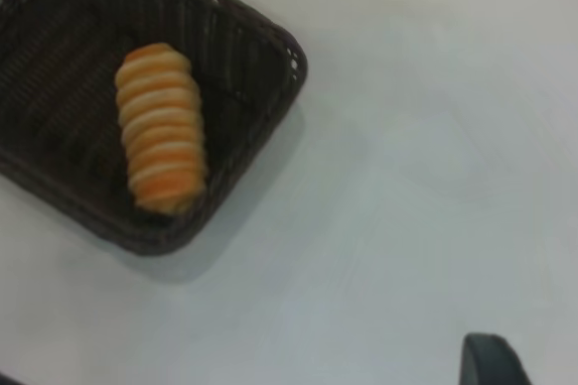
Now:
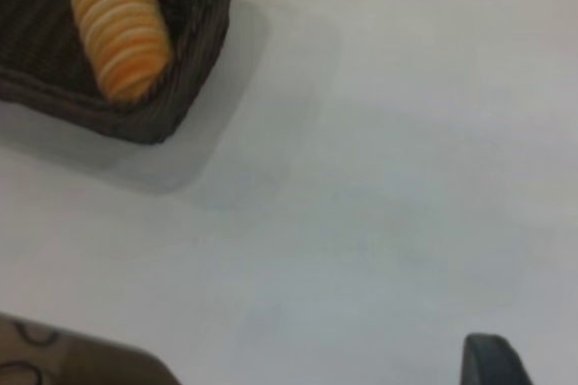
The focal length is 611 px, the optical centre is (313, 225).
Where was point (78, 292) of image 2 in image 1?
[76, 375]
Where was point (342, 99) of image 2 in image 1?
[357, 220]
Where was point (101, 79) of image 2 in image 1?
[132, 182]
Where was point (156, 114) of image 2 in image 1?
[179, 241]
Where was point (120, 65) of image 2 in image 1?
[153, 176]
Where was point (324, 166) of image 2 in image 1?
[326, 288]
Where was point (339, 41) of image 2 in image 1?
[366, 158]
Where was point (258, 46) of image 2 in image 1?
[287, 148]
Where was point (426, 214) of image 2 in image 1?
[411, 356]
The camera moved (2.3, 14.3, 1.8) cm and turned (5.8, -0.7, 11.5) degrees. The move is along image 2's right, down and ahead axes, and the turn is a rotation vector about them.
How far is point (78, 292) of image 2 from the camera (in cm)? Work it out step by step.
Match in image 1: (76, 375)
Lens distortion: small
With the camera's turn undone = (76, 375) rotated by (-5.8, 0.7, -11.5) degrees = (118, 487)
Parallax in y = 487 - 292 = 195 px
Pixels from centre = 487 - 225 = 262 px
Depth = (focal length * move down - pixels from centre * move ahead) / parallax = (611 * 14.3 - 262 * 1.8) / 195 = (8737.3 - 471.6) / 195 = 8265.7 / 195 = 42.4 cm
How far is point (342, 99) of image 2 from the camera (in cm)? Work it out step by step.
Match in image 1: (357, 220)
Lens distortion: small
With the camera's turn undone = (357, 220) rotated by (-5.8, 0.7, -11.5) degrees = (369, 272)
Parallax in y = 272 - 99 = 173 px
Pixels from centre = 272 - 225 = 47 px
Depth = (focal length * move down - pixels from centre * move ahead) / parallax = (611 * 14.3 - 47 * 1.8) / 173 = (8737.3 - 84.6) / 173 = 8652.7 / 173 = 50.0 cm
